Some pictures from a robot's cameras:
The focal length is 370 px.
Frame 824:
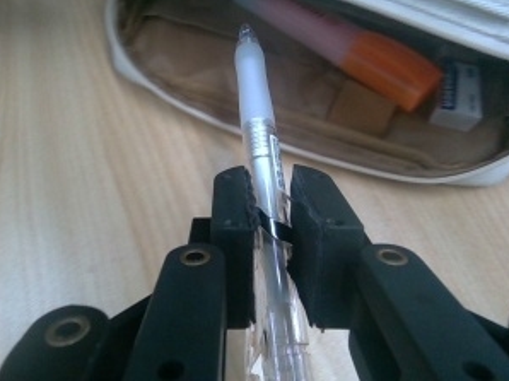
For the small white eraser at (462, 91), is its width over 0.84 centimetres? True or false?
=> true
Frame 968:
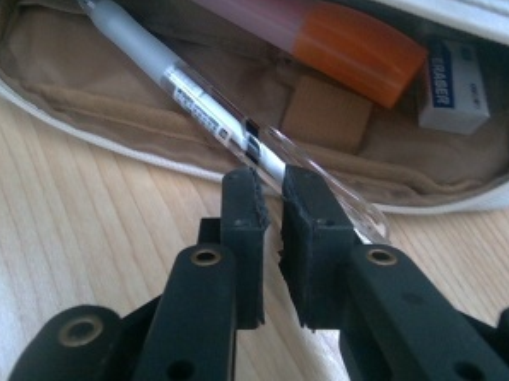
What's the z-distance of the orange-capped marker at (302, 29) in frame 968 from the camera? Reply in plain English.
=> The camera is 12.6 centimetres from the orange-capped marker at (302, 29) in frame 968.
